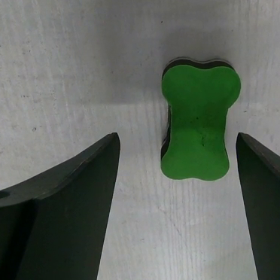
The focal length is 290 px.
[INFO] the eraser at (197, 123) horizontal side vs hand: Right.
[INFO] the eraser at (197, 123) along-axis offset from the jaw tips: 1.4 centimetres.
